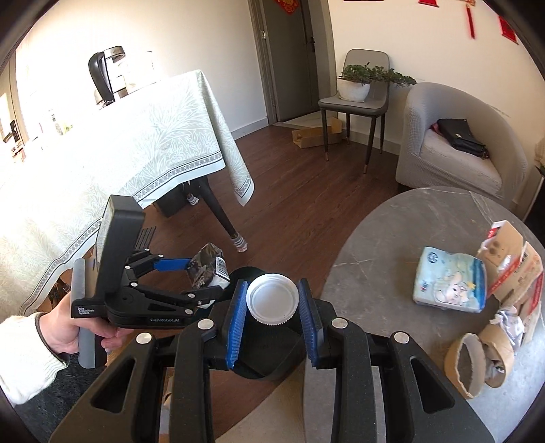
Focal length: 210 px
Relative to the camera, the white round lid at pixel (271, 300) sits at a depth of 12.3 cm.
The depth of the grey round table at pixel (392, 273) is 17.3 cm.
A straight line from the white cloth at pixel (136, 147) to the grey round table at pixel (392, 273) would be 53.6 cm long.
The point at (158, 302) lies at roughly 16.4 cm from the camera.
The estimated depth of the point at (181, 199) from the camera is 117.9 cm.
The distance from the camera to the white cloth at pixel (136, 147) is 38.7 cm.
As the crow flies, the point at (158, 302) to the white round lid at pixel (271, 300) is 11.5 cm.
